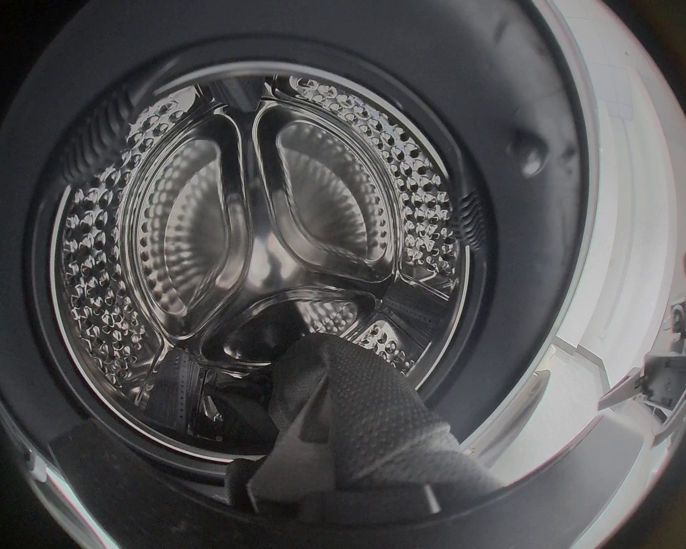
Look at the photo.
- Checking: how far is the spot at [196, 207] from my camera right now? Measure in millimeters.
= 223
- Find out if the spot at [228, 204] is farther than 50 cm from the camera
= Nope.
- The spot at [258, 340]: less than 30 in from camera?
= Yep.
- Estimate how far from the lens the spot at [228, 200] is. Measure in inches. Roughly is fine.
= 9
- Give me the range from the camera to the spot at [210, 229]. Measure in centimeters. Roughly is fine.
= 24
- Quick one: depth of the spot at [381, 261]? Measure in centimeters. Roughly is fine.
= 38
